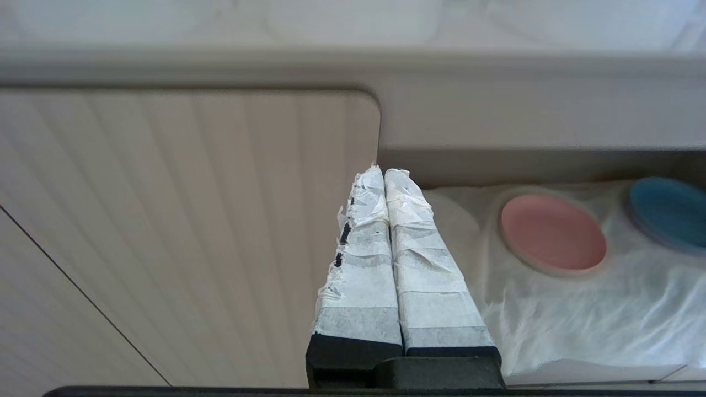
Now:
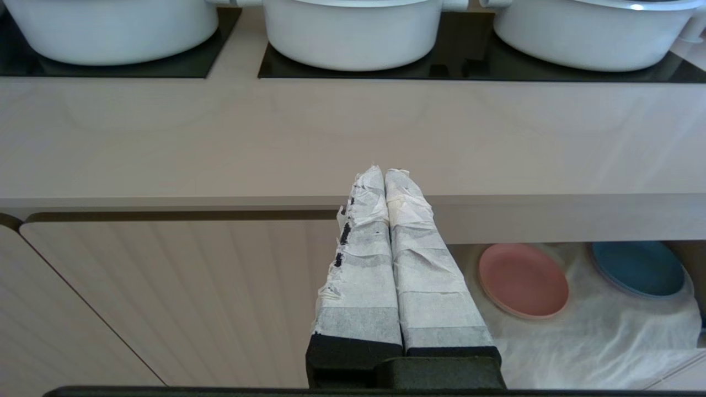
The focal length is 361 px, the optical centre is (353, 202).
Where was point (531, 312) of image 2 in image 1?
[565, 267]
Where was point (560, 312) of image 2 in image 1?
[598, 267]
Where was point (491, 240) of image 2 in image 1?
[539, 138]
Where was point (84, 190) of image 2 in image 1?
out of view
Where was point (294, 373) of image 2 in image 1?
[286, 337]
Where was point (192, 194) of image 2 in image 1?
[140, 38]
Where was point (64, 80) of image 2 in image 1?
out of view
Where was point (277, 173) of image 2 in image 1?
[259, 25]
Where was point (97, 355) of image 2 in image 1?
[46, 309]
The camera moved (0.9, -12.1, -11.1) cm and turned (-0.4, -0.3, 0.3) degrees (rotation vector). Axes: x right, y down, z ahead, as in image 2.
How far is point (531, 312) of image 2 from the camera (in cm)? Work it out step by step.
In image 1: (565, 267)
Lens distortion: small
Corrected for the turn = (565, 267) rotated by (0.4, 0.3, -0.3) degrees = (568, 263)
Parallax in y = 263 - 312 = -49 px
Pixels from centre = 263 - 202 = 61 px
Depth = (focal length * move down - pixels from centre * move ahead) / parallax = (361 * (-12.1) - 61 * (-11.1)) / (-49) = (-4368.1 - (-677.1)) / (-49) = -3691 / (-49) = 75.3 cm
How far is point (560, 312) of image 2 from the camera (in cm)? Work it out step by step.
In image 1: (598, 267)
Lens distortion: small
Corrected for the turn = (598, 267) rotated by (0.4, 0.3, -0.3) degrees = (601, 263)
Parallax in y = 263 - 312 = -49 px
Pixels from centre = 263 - 202 = 61 px
Depth = (focal length * move down - pixels from centre * move ahead) / parallax = (361 * (-12.1) - 61 * (-11.1)) / (-49) = (-4368.1 - (-677.1)) / (-49) = -3691 / (-49) = 75.3 cm
